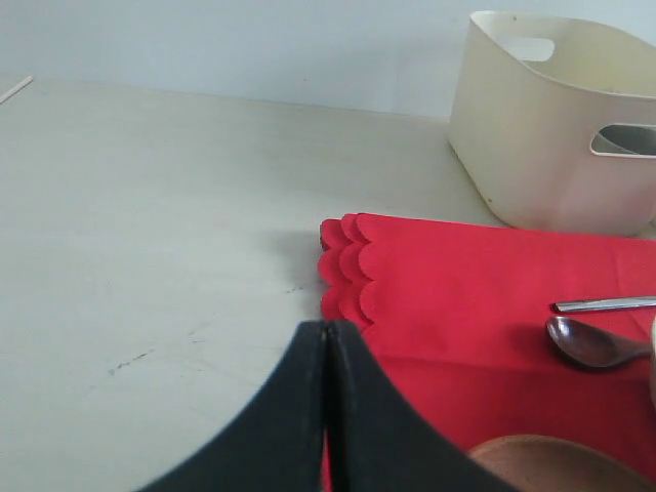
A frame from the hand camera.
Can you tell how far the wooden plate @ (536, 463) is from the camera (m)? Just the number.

0.277

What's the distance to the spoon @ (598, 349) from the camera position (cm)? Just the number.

34.7

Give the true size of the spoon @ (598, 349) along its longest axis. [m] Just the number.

0.060

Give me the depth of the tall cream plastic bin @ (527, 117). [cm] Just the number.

42.5

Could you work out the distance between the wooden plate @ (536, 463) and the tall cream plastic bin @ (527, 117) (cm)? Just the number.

27.0

